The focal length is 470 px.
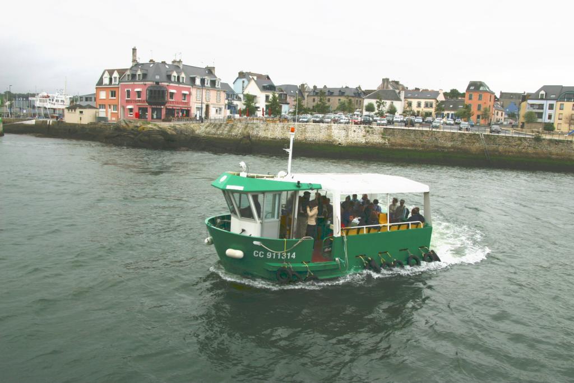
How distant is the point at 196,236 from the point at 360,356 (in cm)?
1144

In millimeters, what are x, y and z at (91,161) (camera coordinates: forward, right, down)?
(44875, -18519, -2861)

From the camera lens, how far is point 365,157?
58.5 meters

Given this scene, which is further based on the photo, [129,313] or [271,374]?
[129,313]

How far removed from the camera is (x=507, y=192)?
37781 millimetres

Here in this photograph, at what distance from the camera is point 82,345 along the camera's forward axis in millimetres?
11969

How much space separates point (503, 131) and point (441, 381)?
68.7 m

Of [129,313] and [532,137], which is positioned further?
[532,137]

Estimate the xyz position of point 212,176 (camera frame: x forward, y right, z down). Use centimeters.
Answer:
(3938, -621, -126)

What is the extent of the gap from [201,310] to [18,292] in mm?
5857

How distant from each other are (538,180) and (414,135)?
62.8 feet

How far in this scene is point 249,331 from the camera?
13062 millimetres

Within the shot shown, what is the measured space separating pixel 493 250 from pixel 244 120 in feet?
174

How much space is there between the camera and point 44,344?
12.0 meters

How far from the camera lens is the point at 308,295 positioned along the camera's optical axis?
15375 mm

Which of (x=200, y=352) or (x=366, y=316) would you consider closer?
(x=200, y=352)

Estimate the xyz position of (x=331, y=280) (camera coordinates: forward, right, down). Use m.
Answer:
(16.44, 1.52, 3.09)

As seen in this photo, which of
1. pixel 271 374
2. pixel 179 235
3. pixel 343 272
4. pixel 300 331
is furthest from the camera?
pixel 179 235

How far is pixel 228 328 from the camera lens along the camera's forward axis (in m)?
13.2

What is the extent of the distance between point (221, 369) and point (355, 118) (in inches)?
2793

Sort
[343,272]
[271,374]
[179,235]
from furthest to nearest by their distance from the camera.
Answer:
1. [179,235]
2. [343,272]
3. [271,374]

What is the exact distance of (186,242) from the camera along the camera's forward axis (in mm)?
20625

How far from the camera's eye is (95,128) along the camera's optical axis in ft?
232
